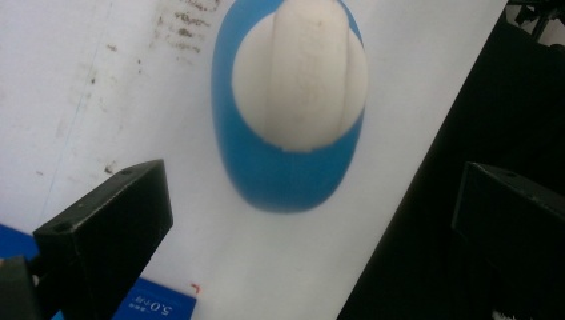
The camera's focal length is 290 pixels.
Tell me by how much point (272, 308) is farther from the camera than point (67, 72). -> About 5.2 centimeters.
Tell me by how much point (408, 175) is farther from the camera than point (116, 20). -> About 4.1 centimeters.
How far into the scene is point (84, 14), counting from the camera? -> About 22.9 centimeters.
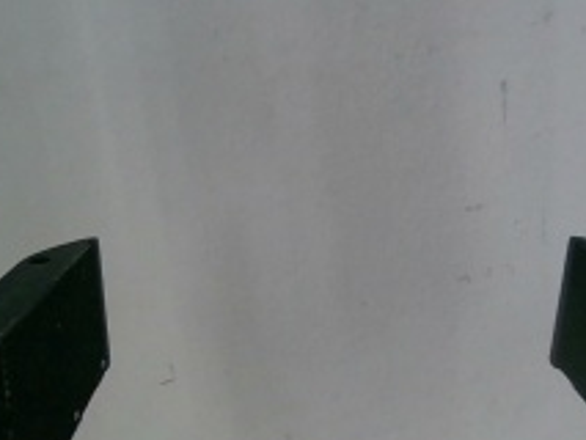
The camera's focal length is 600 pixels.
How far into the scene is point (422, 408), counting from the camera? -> About 23.6 centimeters.
